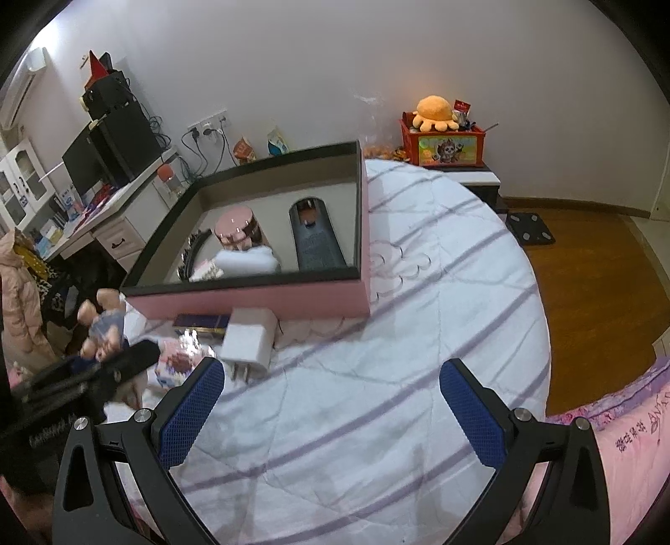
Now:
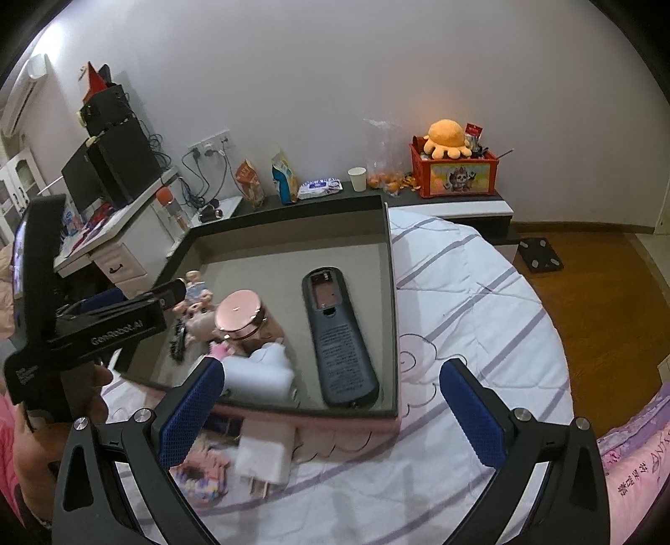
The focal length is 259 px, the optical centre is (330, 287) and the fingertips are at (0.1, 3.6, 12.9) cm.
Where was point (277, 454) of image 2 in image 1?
[257, 336]
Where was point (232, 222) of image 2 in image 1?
[229, 172]
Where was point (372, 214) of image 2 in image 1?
[350, 158]
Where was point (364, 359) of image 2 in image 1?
[337, 253]
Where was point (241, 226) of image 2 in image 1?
[238, 175]
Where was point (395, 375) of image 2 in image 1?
[356, 244]
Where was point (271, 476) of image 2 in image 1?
[251, 356]
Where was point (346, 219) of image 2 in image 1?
[328, 164]
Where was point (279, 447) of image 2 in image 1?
[260, 329]
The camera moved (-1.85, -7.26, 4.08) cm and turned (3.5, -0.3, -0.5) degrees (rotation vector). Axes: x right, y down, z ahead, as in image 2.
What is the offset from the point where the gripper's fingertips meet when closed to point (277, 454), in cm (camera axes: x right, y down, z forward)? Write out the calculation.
Same point in image 1: (257, 336)
Lens distortion: too large to triangulate
Depth by eye: about 15.8 cm
Right of the camera: about -3.9 cm
Down from the camera: about 12.2 cm
From the fingertips = (right, down, depth) - fingertips = (-3.9, 12.2, 15.8) - (0.1, 3.6, 12.9) = (-4.0, 8.6, 2.9) cm
Between the fingers? no
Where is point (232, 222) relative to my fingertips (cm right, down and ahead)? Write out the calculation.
Same point in image 1: (229, 172)
Lens distortion: too large to triangulate
Depth by eye: about 32.5 cm
Right of the camera: about -13.3 cm
Down from the camera: about -8.8 cm
From the fingertips = (right, down, depth) - fingertips = (-13.3, -8.8, 32.5) - (0.1, 3.6, 12.9) = (-13.4, -12.4, 19.6) cm
Between the fingers? no
